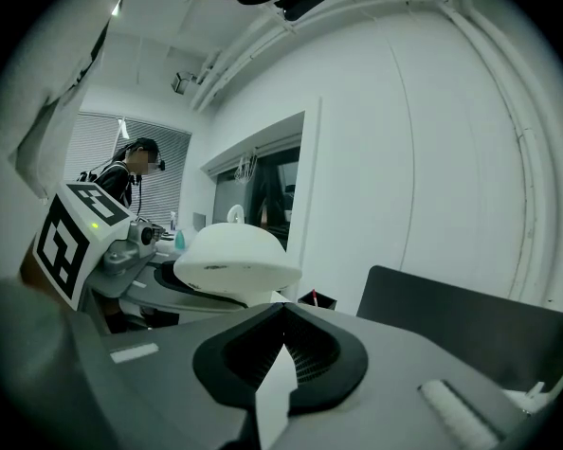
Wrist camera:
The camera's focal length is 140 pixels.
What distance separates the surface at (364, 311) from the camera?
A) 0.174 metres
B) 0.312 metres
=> B
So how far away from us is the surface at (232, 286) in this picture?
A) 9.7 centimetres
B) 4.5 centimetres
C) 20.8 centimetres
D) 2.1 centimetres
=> A
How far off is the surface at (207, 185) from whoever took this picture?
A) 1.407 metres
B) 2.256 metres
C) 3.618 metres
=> B
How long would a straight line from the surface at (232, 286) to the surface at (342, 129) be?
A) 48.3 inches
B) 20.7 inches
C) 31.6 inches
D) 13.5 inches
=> C
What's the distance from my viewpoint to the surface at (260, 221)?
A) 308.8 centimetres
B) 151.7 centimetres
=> B
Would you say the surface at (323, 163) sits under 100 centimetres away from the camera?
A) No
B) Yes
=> B
